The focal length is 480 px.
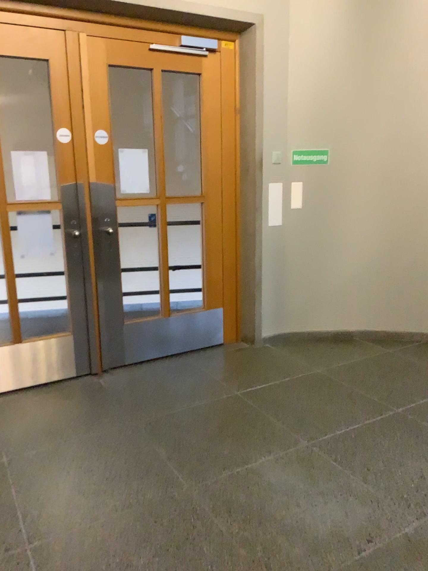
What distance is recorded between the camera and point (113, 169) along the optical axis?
3.22 metres

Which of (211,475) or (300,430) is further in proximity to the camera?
(300,430)

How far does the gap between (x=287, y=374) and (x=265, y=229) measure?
3.76ft

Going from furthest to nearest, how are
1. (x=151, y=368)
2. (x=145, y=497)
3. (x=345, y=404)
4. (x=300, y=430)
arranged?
1. (x=151, y=368)
2. (x=345, y=404)
3. (x=300, y=430)
4. (x=145, y=497)

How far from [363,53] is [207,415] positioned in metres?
2.86

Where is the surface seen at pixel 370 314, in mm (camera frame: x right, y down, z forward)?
(1322, 297, 4012)

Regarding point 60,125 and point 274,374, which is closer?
point 60,125

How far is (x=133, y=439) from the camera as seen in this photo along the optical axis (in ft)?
8.26

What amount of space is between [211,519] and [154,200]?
217cm

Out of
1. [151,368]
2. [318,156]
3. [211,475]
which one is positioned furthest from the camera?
[318,156]

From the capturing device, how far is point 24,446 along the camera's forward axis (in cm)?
247

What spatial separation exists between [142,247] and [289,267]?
4.03 feet

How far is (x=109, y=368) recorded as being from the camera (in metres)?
3.47

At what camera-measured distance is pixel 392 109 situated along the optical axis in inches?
143

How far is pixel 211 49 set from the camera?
3.40 m

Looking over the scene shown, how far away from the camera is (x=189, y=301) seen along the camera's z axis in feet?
12.4

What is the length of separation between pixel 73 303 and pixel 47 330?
0.46 m

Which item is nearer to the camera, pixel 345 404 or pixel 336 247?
pixel 345 404

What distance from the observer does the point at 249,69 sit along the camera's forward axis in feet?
11.2

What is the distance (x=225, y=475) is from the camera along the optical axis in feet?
7.27

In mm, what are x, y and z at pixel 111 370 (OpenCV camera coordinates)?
(-736, 659, 3453)

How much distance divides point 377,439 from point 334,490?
0.53 m

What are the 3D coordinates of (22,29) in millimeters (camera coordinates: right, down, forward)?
(-1119, -1467, 2795)
